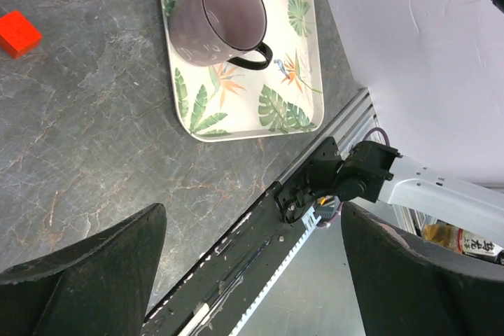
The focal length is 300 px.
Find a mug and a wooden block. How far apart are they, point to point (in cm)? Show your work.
Mug: at (233, 27), depth ≈ 38.4 cm
Wooden block: at (12, 31), depth ≈ 24.7 cm
Gap across the image ≈ 18.4 cm
Depth gap = 38.4 - 24.7 = 13.7 cm
Total distance = √(gap across the image² + depth gap²) = √(18.4² + 13.7²) = 22.9 cm
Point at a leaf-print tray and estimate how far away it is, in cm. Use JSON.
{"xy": [237, 103], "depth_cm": 43.6}
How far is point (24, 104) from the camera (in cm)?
27.1
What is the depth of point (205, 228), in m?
0.403
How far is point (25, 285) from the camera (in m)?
0.058
